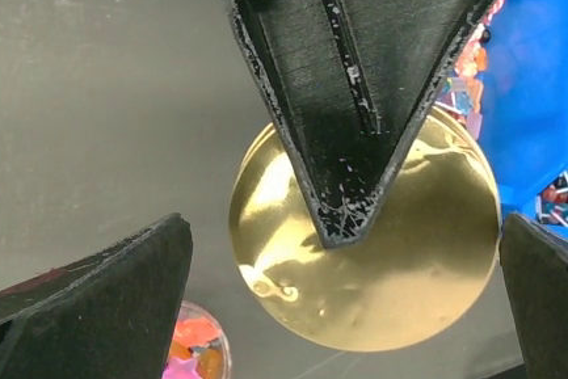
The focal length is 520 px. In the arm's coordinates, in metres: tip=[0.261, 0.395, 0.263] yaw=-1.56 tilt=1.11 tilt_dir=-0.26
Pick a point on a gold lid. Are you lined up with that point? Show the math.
Gold lid: at (379, 294)
Spot straight below the gripper: (345, 224)
Error right in the picture ≈ 0.016 m
Error up in the picture ≈ -0.021 m
Picture right, in the arm's axes = (cos(yaw), sin(yaw)) = (cos(-1.56), sin(-1.56)) = (0.011, -1.000)
Picture up, in the arm's axes = (-sin(yaw), cos(yaw)) = (1.000, 0.011)
Move = error right × picture right + error up × picture up = 0.016 × (0.011, -1.000) + (-0.021) × (1.000, 0.011) = (-0.021, -0.016) m
Goal = tip + move = (0.261, 0.395) + (-0.021, -0.016) = (0.240, 0.379) m
Length of the move = √((-0.021)² + (-0.016)²) = 0.026 m
Lined up (within 0.02 m)? 0.026 ≥ 0.02, so no
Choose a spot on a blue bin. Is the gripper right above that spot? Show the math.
Blue bin: at (529, 138)
Spot straight below the gripper: (345, 224)
Error right in the picture ≈ 0.264 m
Error up in the picture ≈ 0.082 m
Picture right, in the arm's axes = (cos(yaw), sin(yaw)) = (cos(-1.56), sin(-1.56)) = (0.011, -1.000)
Picture up, in the arm's axes = (-sin(yaw), cos(yaw)) = (1.000, 0.011)
Move = error right × picture right + error up × picture up = 0.264 × (0.011, -1.000) + 0.082 × (1.000, 0.011) = (0.085, -0.263) m
Goal = tip + move = (0.261, 0.395) + (0.085, -0.263) = (0.346, 0.132) m
Length of the move = √(0.085² + (-0.263)²) = 0.276 m
Lined up (within 0.02 m)? 0.276 ≥ 0.02, so no
